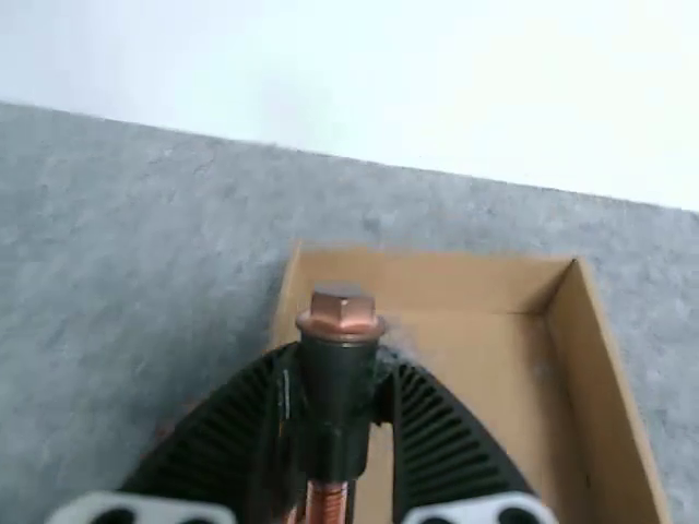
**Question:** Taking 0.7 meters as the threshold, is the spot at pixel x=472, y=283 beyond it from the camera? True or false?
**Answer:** false

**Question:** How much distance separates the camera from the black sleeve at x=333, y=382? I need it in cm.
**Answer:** 10.4 centimeters

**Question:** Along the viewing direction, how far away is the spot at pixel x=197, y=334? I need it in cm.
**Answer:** 28.6 centimeters

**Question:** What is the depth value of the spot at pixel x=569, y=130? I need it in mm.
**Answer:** 344 millimeters

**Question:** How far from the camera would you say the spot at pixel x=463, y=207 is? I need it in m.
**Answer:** 0.362 meters

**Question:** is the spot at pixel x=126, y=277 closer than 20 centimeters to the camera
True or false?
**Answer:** false

